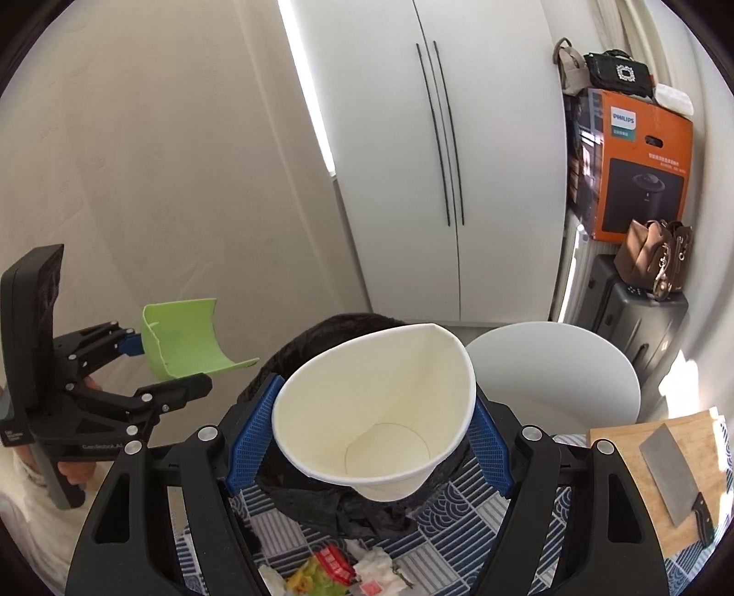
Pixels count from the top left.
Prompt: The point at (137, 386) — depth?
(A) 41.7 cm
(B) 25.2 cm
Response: (A) 41.7 cm

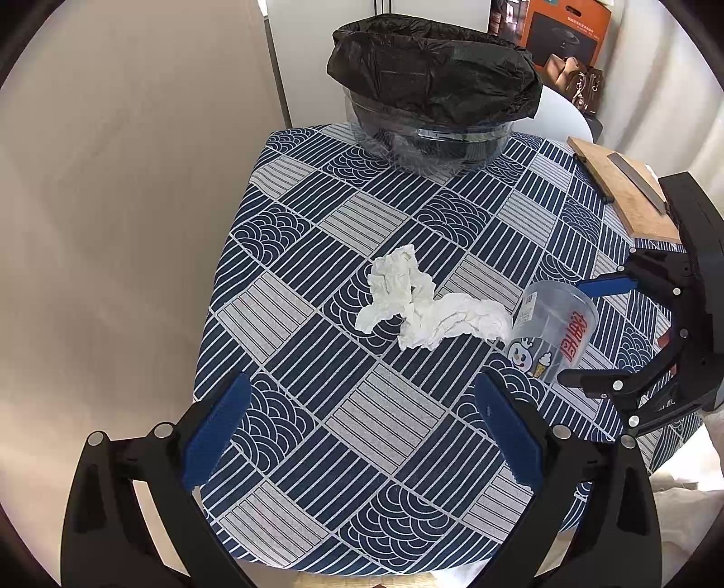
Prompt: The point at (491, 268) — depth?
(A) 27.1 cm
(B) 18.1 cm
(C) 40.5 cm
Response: (A) 27.1 cm

